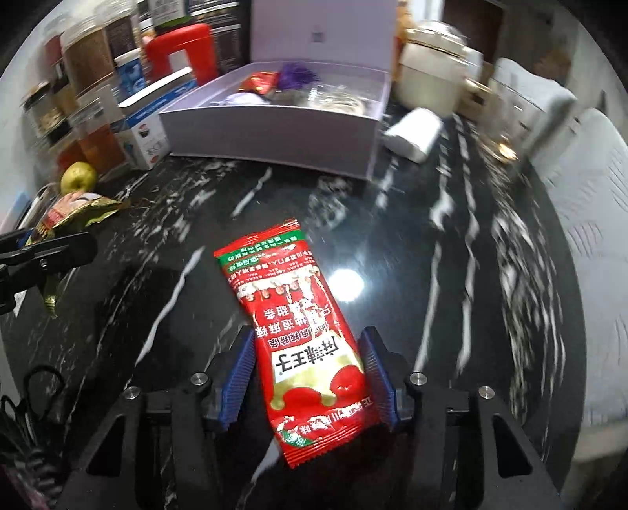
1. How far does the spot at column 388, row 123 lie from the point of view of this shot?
The depth is 25.6 centimetres.
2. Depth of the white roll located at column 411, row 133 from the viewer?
20.7 centimetres.
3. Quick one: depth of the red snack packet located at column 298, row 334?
It's roughly 11.3 centimetres from the lens.
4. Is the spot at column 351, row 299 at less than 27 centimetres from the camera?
Yep.
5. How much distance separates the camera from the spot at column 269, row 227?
Maybe 16.4 centimetres.
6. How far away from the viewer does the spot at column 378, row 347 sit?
Around 9.7 centimetres.
